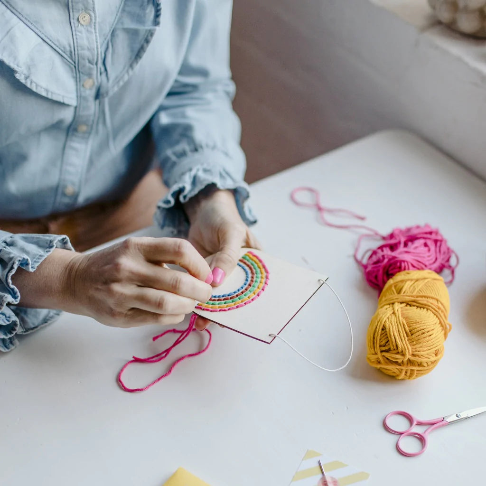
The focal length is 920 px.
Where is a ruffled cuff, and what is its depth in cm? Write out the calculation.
Position in the image: (195, 184)
Edges: (154, 214), (233, 176)
Span in the image = √((233 − 154)² + (214 − 176)²) = 88 px
Physical span ≈ 8.7 cm
Depth = focal length × physical span ÷ span in the image = 920 × 8.7 ÷ 88 = 91.0 cm
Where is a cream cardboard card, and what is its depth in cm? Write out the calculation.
Position in the image: (261, 295)
Edges: (199, 314), (324, 275)
Span in the image = √((324 − 199)² + (314 − 275)²) = 131 px
Physical span ≈ 11.5 cm
Depth = focal length × physical span ÷ span in the image = 920 × 11.5 ÷ 131 = 80.8 cm
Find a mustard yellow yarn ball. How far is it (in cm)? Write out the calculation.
Position in the image: (409, 324)
Edges: (395, 377), (425, 270)
Span in the image = √((425 − 395)² + (377 − 270)²) = 111 px
Physical span ≈ 9.5 cm
Depth = focal length × physical span ÷ span in the image = 920 × 9.5 ÷ 111 = 78.7 cm
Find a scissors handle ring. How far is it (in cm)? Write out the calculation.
Position in the image: (403, 414)
Edges: (383, 423), (416, 420)
Span in the image = √((416 − 383)² + (423 − 420)²) = 33 px
Physical span ≈ 2.8 cm
Depth = focal length × physical span ÷ span in the image = 920 × 2.8 ÷ 33 = 78.1 cm
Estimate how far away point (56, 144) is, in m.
0.901
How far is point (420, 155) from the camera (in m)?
1.044
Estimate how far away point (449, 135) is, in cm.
104.3
